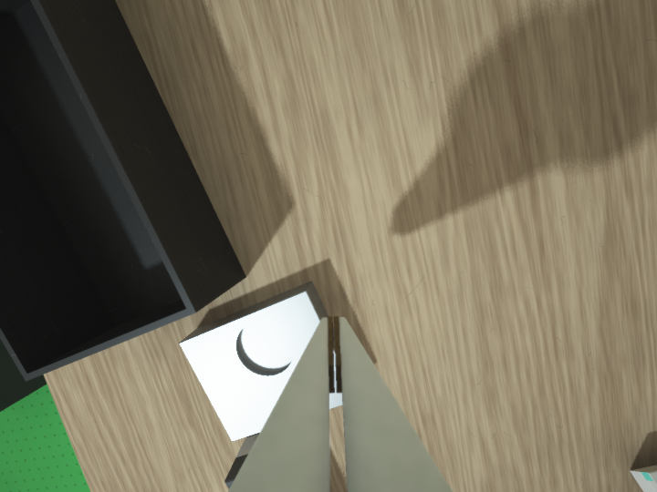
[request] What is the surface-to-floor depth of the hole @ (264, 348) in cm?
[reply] roughly 0.5 centimeters
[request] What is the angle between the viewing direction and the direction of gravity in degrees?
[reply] roughly 12°
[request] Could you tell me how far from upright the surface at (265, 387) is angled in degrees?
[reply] roughly 90°
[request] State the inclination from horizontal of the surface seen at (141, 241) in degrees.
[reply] roughly 0°
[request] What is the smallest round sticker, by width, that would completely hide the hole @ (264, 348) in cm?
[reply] roughly 3.9 centimeters
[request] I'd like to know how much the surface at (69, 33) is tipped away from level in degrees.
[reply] roughly 90°
